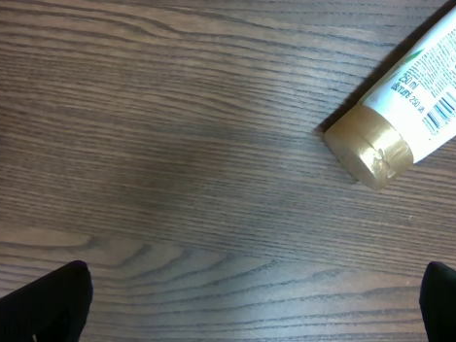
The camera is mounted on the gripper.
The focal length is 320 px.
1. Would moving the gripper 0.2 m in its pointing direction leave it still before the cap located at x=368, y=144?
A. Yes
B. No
B.
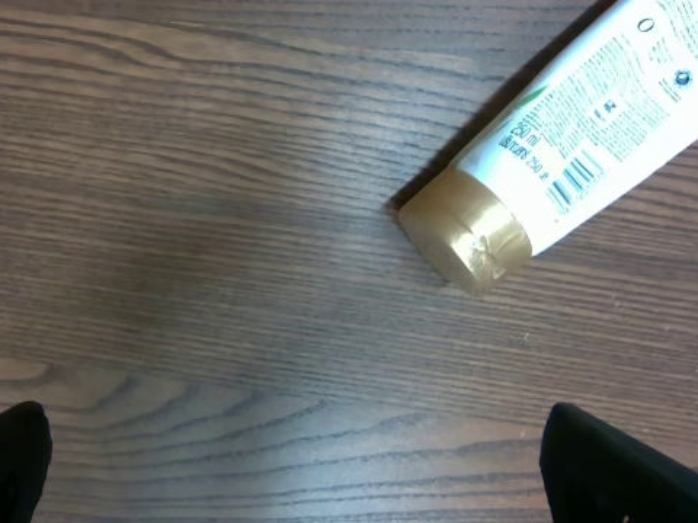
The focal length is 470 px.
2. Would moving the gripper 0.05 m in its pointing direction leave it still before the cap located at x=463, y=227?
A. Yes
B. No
A.
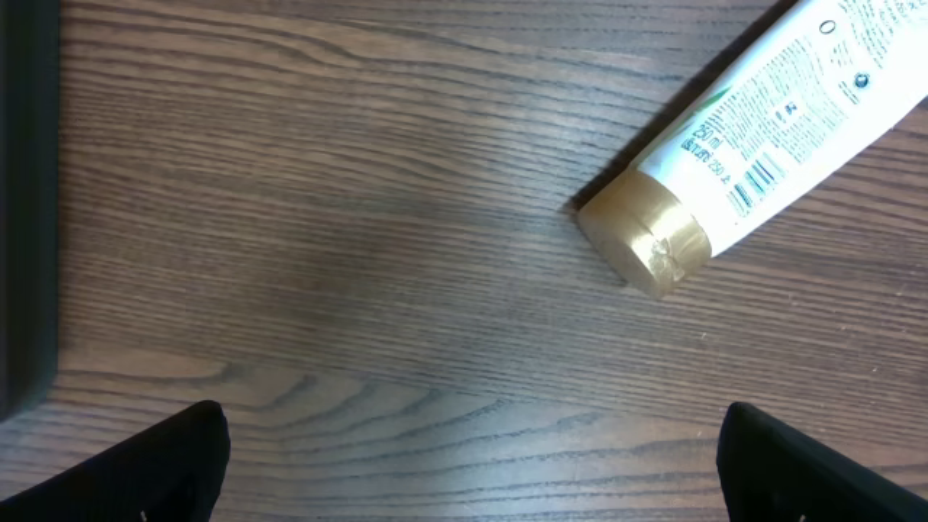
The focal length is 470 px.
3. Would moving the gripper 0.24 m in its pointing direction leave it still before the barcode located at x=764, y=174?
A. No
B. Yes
A.
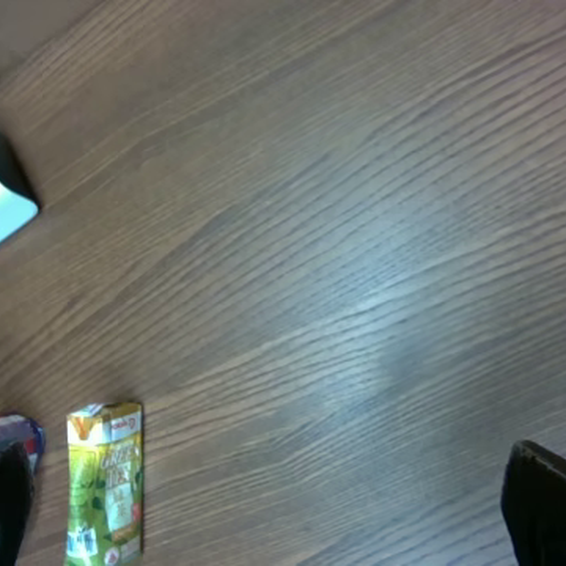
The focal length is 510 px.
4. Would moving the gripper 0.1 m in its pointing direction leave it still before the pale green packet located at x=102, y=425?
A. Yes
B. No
A.
